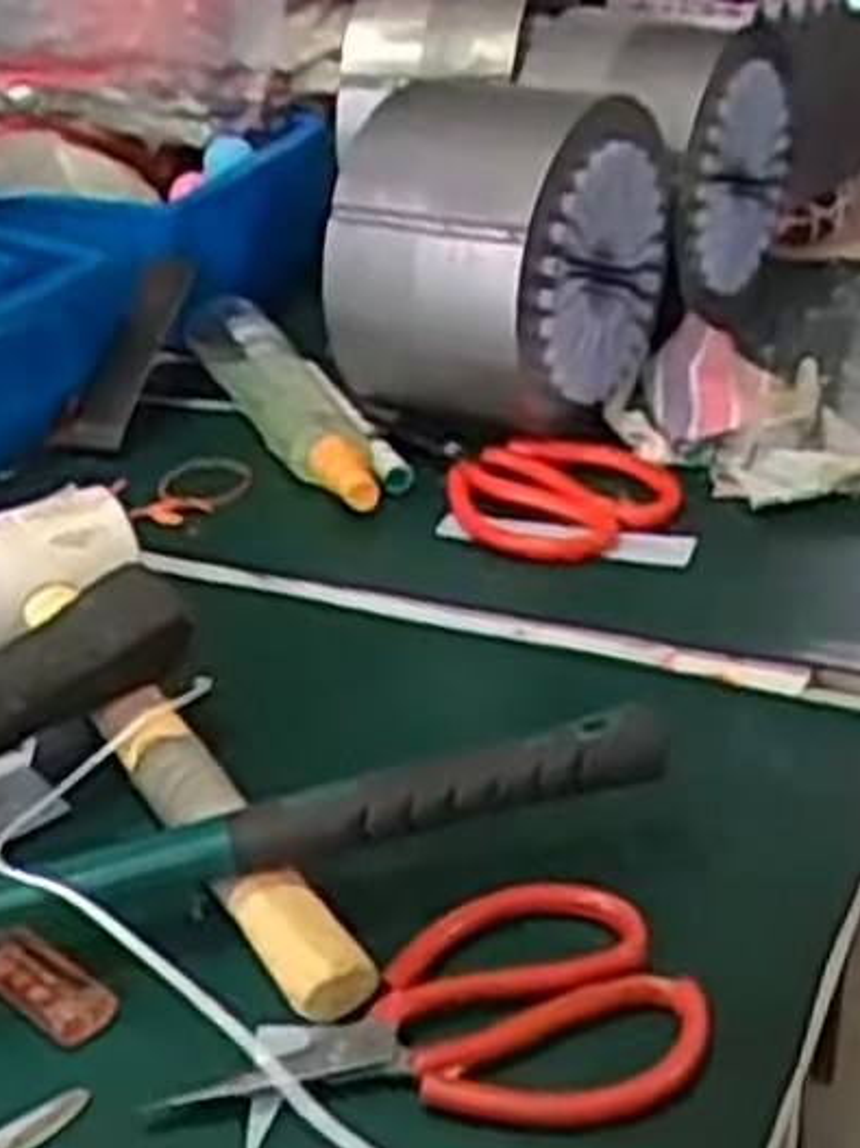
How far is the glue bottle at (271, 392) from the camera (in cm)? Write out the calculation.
Endpoints: (207, 302), (372, 512)
Real size ≈ 13.2 cm
Apparent size = √((372 - 207)² + (512 - 302)²) = 267 px
Focal length ≈ 1690 px
Depth = focal length × real size / apparent size = 1690 × 13.2 / 267 = 83.6 cm
